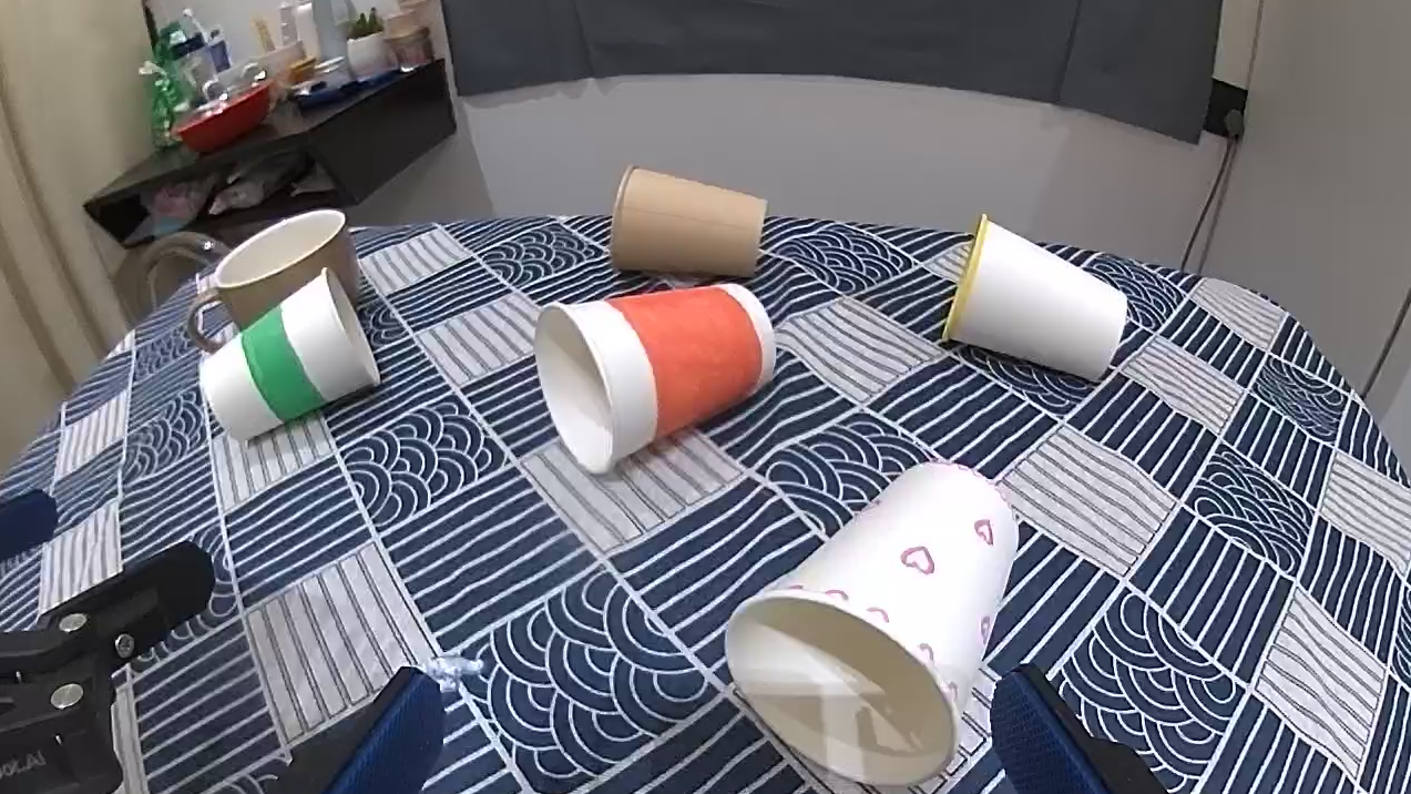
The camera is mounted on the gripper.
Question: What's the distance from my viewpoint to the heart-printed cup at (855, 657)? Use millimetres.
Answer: Approx. 221 mm.

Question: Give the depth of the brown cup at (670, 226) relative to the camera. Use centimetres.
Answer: Approx. 38.2 cm.

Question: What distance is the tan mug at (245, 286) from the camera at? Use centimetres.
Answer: Approx. 33.2 cm.

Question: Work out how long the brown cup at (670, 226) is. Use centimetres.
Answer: Approx. 8.7 cm.

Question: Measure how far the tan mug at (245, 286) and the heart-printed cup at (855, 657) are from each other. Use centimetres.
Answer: Approx. 39.0 cm.

